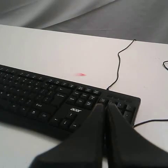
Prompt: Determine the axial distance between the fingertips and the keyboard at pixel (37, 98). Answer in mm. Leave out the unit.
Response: 223

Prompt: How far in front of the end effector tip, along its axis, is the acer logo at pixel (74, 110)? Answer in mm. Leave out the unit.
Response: 192

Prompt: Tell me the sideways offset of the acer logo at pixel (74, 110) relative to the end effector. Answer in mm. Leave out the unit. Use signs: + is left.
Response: +55

